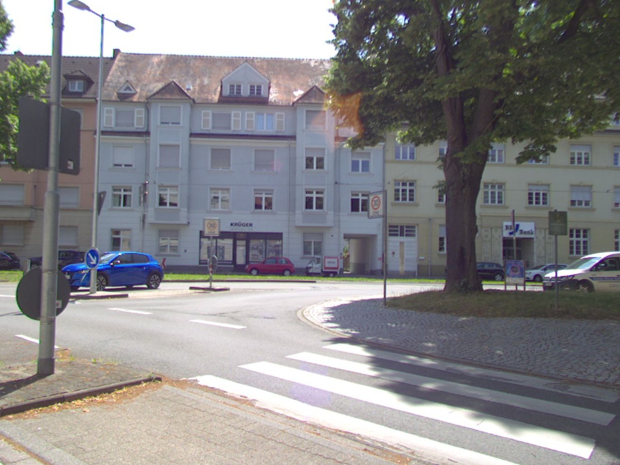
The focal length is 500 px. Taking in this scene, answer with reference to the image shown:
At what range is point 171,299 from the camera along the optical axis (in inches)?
589

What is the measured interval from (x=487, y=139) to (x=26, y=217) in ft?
117

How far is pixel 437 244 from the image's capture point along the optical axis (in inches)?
1647

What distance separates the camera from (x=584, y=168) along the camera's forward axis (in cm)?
4368

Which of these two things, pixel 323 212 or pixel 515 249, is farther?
pixel 515 249

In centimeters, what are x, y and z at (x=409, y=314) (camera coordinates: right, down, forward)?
(214, 174, 1118)

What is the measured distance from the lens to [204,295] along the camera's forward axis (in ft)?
53.8

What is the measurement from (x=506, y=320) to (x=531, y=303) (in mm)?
1769

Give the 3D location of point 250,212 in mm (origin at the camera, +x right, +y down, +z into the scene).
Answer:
(-4850, -1559, 40273)

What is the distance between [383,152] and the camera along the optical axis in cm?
4167

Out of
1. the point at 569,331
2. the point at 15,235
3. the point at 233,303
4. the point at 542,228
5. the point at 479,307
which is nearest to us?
the point at 569,331

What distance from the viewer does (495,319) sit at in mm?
10444

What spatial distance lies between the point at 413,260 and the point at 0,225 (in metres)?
33.2

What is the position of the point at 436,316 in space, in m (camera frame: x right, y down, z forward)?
(2.64, 1.73, 10.95)

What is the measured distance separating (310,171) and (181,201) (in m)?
10.4

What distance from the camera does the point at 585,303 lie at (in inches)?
442

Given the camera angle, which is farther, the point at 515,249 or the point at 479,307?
the point at 515,249

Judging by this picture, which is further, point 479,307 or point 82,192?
point 82,192

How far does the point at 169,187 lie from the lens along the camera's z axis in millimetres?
38896

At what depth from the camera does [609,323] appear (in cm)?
991

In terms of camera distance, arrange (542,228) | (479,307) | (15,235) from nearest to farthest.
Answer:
(479,307) → (15,235) → (542,228)

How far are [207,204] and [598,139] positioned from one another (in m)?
32.7

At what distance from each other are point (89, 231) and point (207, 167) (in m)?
10.6
